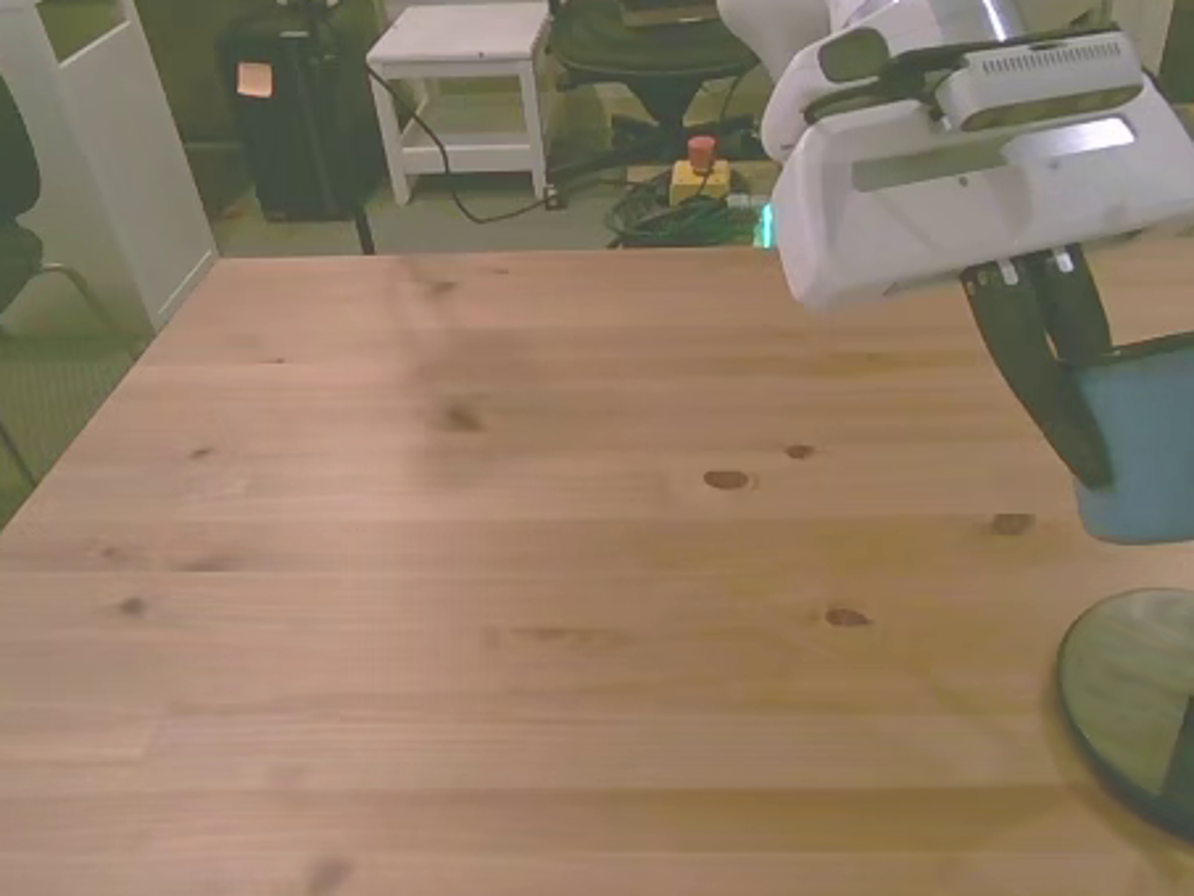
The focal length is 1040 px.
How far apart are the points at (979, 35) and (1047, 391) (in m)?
0.153
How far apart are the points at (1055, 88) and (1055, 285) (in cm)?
9.5
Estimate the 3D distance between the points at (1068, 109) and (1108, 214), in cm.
5.3
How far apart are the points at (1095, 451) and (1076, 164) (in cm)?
12.8
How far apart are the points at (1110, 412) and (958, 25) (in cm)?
17.5
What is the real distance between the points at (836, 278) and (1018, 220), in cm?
8.5
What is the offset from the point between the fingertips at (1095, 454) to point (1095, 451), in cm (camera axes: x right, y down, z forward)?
-0.5, -0.3, -1.2
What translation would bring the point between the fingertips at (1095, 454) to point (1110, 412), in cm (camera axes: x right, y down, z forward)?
0.5, -1.8, -0.4
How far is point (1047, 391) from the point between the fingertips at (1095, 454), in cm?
3.3
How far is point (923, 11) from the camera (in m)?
0.444
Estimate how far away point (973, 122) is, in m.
0.456
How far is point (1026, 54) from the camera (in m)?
0.454
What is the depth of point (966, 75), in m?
0.449
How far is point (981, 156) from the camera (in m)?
0.451
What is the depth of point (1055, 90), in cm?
46.9
